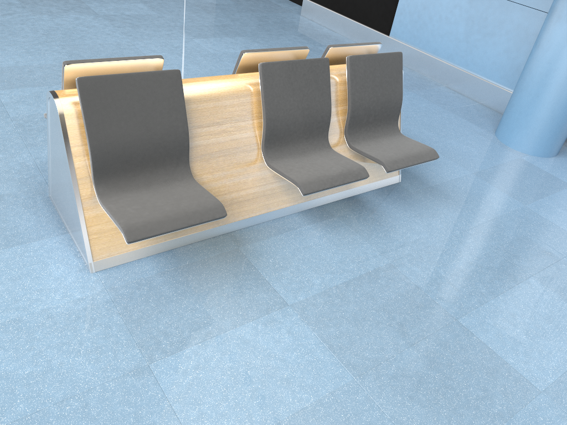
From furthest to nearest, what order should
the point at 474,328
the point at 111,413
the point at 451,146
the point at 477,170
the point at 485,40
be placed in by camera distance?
1. the point at 485,40
2. the point at 451,146
3. the point at 477,170
4. the point at 474,328
5. the point at 111,413

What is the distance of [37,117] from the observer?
3621 millimetres

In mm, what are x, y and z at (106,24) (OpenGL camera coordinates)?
(-2031, 2152, -5621)

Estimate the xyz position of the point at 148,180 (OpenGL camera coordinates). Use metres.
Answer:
(-0.67, 0.16, -2.45)

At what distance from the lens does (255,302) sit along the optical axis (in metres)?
2.44

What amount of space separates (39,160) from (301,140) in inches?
66.7

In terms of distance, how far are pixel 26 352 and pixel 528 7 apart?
5120 millimetres

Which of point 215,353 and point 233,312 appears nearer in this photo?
point 215,353

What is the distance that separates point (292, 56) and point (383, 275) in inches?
56.2

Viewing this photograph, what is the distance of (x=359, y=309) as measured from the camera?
8.24 ft

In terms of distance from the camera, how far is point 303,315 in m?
2.42

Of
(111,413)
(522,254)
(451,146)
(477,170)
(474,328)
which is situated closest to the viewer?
(111,413)

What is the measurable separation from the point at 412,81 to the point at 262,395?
4.59 meters

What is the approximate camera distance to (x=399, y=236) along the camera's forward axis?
3099 mm

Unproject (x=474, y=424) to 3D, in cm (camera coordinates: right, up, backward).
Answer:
(80, -89, -206)

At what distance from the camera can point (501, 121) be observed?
4.64 metres

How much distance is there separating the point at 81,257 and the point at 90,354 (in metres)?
0.63

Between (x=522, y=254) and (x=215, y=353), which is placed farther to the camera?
(x=522, y=254)

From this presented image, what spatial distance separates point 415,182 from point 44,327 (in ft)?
8.73

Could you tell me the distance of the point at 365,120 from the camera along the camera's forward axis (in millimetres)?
3238

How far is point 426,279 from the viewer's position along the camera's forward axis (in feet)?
9.16

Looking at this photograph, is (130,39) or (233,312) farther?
(130,39)

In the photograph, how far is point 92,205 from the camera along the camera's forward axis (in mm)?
2353
